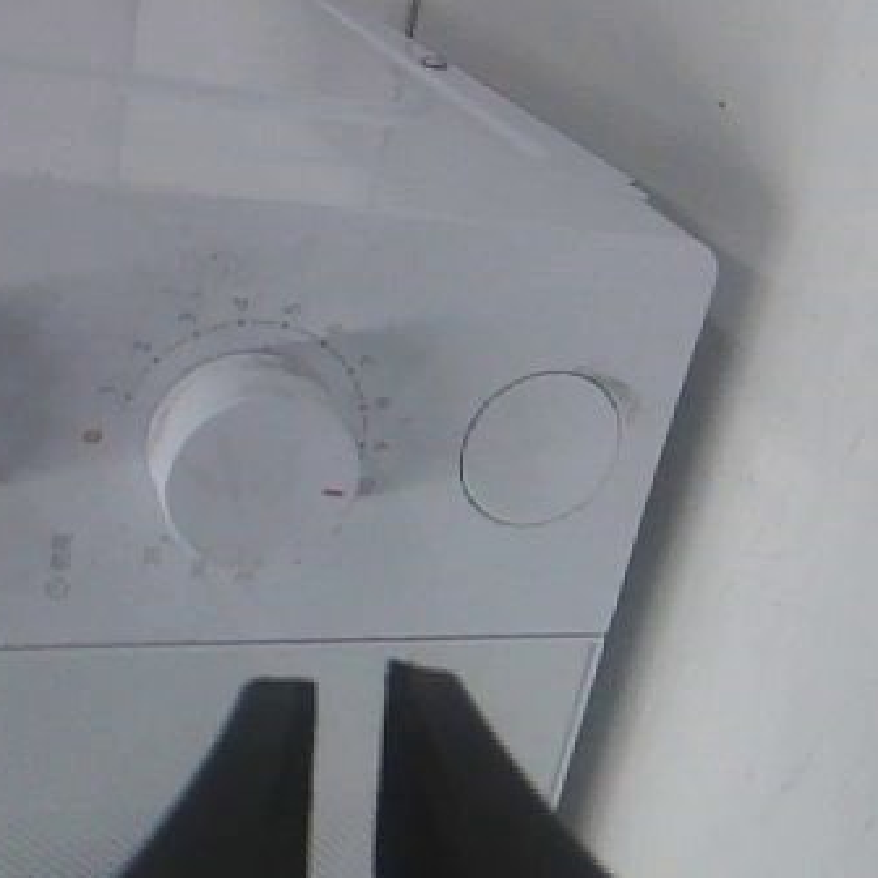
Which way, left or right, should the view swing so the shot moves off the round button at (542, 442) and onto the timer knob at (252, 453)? Left.
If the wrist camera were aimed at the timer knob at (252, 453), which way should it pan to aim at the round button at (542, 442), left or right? Right.
